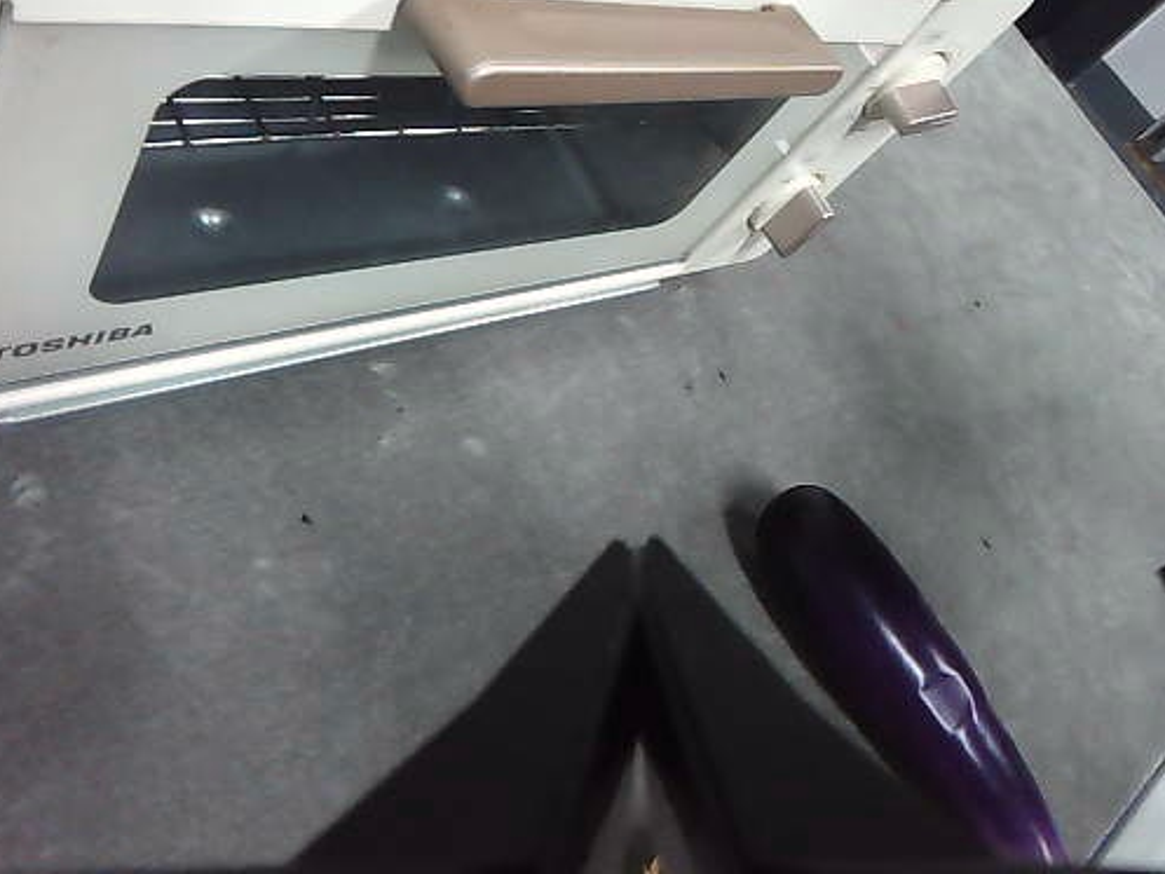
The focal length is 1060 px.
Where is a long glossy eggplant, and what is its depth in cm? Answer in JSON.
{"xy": [859, 622], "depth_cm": 41.4}
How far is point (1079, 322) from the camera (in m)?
0.744
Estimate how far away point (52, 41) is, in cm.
19.3
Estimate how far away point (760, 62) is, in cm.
28.0
